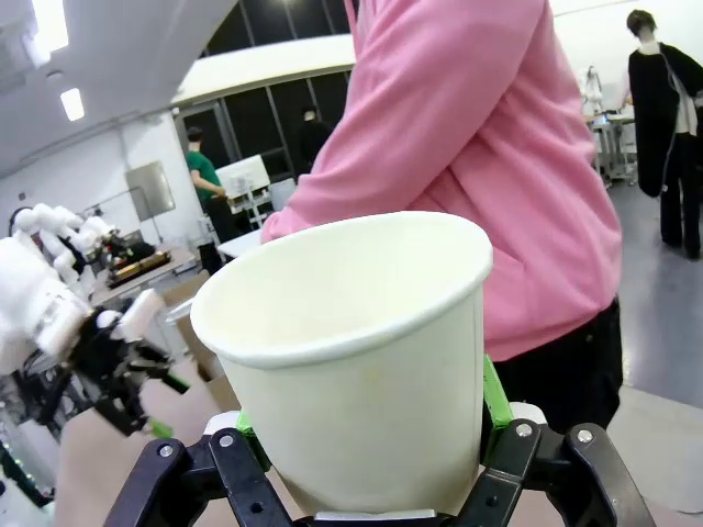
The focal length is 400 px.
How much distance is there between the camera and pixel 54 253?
2.158 m

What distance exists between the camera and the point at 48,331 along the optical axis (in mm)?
354

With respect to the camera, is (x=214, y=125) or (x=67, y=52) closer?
(x=67, y=52)

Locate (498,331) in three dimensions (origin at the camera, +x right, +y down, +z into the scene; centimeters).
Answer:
(14.6, 5.9, 38.0)

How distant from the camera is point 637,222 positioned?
2.863 m

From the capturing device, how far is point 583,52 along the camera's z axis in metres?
4.653

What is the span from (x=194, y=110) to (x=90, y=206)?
7.500 ft

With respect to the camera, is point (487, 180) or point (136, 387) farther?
point (136, 387)

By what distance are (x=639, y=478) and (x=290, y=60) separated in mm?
7273

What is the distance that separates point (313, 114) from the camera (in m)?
4.467

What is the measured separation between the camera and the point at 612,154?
3.969 metres

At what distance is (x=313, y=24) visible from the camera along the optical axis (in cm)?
628.3

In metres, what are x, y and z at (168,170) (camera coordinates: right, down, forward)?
(-2.950, -1.640, 5.847)

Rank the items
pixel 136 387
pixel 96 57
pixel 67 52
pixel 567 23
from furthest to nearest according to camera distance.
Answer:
pixel 567 23 → pixel 96 57 → pixel 67 52 → pixel 136 387

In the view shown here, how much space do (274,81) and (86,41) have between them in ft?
14.709

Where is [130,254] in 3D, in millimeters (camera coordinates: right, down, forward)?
(-1272, -106, 2056)

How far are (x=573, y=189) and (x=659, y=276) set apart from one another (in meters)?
2.436

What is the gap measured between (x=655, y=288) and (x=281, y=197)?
4048 millimetres

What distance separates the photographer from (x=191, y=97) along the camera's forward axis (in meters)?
5.612

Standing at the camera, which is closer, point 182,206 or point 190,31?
point 190,31

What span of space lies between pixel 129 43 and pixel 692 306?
4522 mm

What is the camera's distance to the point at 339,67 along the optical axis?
22.610 feet

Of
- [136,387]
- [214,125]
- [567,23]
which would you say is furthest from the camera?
[214,125]
